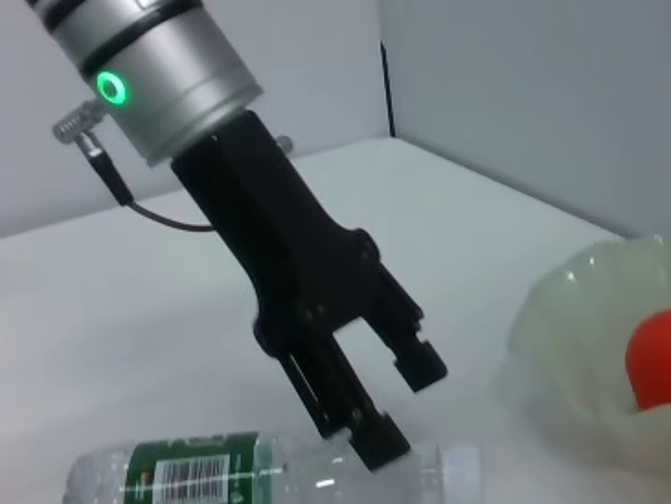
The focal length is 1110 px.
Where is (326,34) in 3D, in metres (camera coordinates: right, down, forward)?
(-0.009, -0.197, 1.001)

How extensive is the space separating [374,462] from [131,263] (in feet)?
1.350

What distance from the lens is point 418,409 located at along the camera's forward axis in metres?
0.608

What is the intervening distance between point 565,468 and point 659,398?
58 mm

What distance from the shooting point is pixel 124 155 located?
37.63 inches

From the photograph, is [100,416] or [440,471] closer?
[440,471]

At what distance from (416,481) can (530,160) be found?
429 millimetres

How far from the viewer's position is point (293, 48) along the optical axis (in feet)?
3.253

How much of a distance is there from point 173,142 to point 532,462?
0.799 ft

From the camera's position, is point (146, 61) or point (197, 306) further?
point (197, 306)

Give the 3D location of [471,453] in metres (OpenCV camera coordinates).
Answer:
(0.061, 0.090, 0.500)

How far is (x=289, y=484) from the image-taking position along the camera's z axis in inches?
18.81

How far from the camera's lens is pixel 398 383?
2.084ft

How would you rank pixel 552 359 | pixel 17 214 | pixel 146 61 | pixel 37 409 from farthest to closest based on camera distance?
pixel 17 214
pixel 37 409
pixel 552 359
pixel 146 61

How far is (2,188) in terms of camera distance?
0.925 metres

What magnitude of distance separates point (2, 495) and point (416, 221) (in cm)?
37.9

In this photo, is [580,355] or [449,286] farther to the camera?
[449,286]

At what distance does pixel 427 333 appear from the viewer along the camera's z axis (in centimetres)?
68.7

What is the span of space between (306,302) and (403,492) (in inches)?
4.01

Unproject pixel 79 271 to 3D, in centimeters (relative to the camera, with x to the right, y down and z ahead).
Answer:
(-18.6, 1.3, 84.2)

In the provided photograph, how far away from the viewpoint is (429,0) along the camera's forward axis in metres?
0.930

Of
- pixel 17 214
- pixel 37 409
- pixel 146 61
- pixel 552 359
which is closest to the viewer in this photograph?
pixel 146 61

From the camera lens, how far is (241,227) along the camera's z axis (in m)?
0.444
